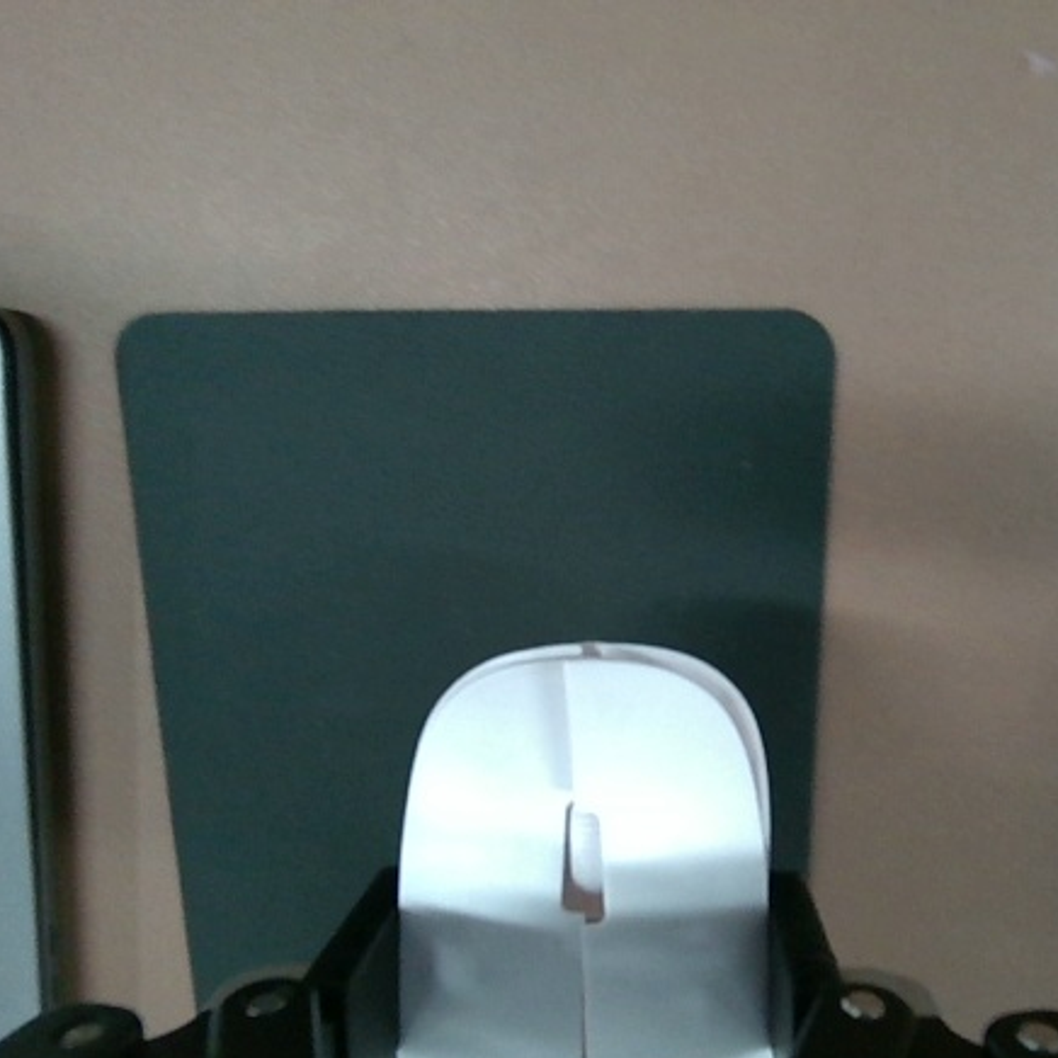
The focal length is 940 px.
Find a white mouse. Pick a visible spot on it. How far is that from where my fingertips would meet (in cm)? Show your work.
Where the fingertips would meet: pixel (589, 948), depth ≈ 16.4 cm
White mouse: pixel (583, 862), depth ≈ 13.3 cm
Forward = object depth - fingertip depth = 13.3 - 16.4 = -3.1 cm
Right of the fingertips ≈ 0.1 cm
Down from the fingertips ≈ -2.4 cm
Straight-line distance = sqrt(forward^2 + right^2 + down^2) = sqrt((-3.1)^2 + 0.1^2 + (-2.4)^2) = 3.9 cm
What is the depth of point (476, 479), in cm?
21.1
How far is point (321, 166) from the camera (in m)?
0.200
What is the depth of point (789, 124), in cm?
18.9
